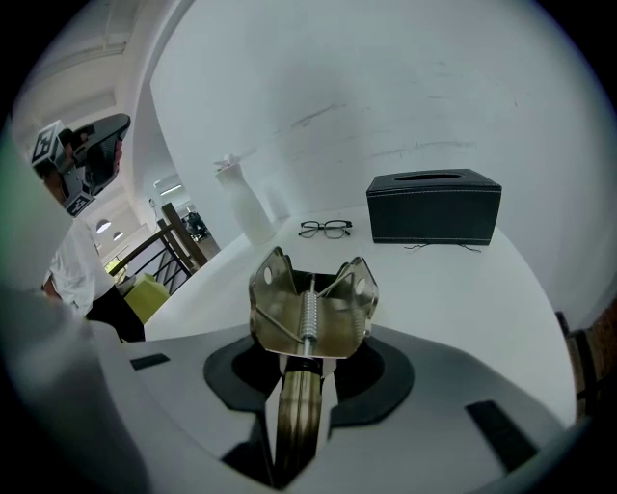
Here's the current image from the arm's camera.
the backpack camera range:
no backpack in view
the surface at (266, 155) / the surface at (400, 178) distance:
42.9 centimetres
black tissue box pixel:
(434, 207)
